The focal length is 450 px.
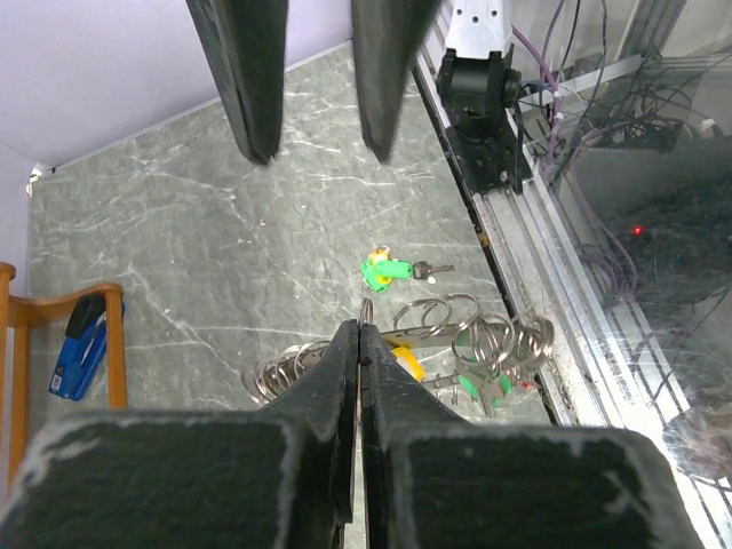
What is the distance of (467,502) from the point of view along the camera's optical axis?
0.034 m

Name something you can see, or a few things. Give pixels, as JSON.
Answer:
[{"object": "rings", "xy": [458, 336]}]

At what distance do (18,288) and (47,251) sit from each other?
75 mm

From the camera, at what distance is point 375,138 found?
111 mm

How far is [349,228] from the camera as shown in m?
0.620

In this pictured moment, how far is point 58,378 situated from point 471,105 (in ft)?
2.121

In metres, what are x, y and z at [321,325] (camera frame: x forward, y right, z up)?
(0.587, -0.056, -0.063)

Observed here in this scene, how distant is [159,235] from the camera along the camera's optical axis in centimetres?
70.2

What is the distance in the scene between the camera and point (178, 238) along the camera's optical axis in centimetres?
69.0

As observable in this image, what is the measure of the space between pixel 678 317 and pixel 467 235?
0.823ft

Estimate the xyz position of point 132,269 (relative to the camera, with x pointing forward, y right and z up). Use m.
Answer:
(0.695, -0.364, 0.013)

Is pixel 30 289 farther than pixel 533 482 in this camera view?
Yes

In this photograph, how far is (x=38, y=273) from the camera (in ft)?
2.436

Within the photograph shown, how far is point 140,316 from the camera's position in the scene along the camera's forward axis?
0.664 meters

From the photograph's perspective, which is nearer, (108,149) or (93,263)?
(93,263)

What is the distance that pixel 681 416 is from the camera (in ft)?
1.508

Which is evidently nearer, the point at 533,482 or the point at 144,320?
the point at 533,482

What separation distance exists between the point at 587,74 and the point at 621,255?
0.375 meters
